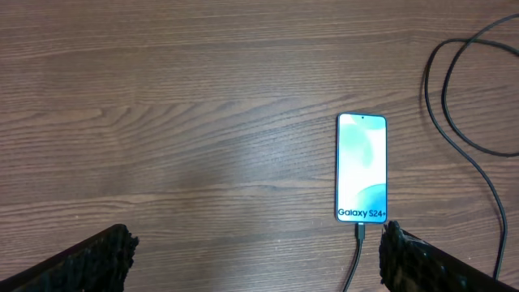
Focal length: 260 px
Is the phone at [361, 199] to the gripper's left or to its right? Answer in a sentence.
With respect to the fingers, the phone at [361, 199] is located on the right.
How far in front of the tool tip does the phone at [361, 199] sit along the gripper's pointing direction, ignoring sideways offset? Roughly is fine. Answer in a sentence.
Measured along the approach axis, the fingertips are short of the phone at [361, 199] by 23 centimeters.
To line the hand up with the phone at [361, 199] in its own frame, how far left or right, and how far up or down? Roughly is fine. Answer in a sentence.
Aligning the claw with the phone at [361, 199] in the end effector's frame takes 15 centimeters right and 16 centimeters down.
